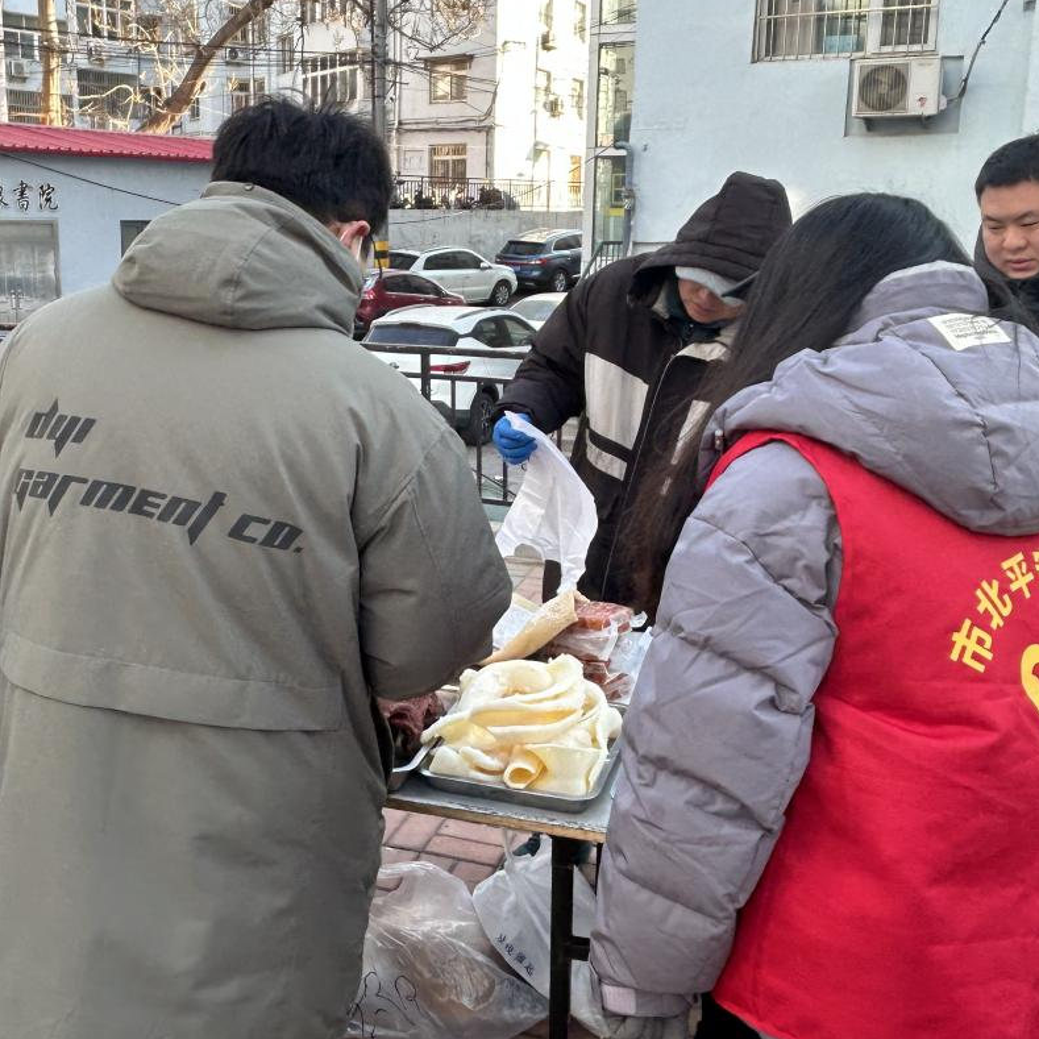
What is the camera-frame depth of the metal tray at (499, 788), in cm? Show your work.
Opposite edges: (415, 774), (616, 770)
Real size across the view ≈ 35.7 cm
Size in pixels = √((616 - 415)² + (774 - 770)²) = 201 px
Focal length ≈ 1100 px
Distance from the camera = focal length × real size / size in pixels = 1100 × 35.7 / 201 = 195.4 cm
